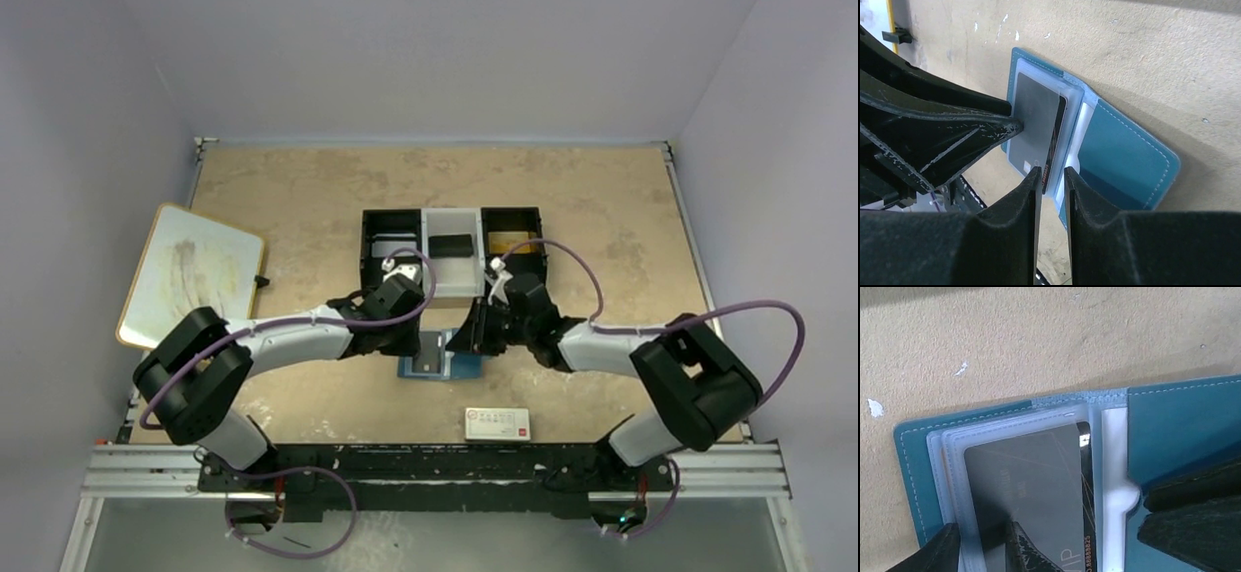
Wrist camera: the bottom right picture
What's the along-axis gap between the gripper tips and the card holder seen at x=1186, y=423?
Around 1.5 inches.
My fingers vs the card holder seen at x=1186, y=423: how far apart, left to right?
3.6 inches right.
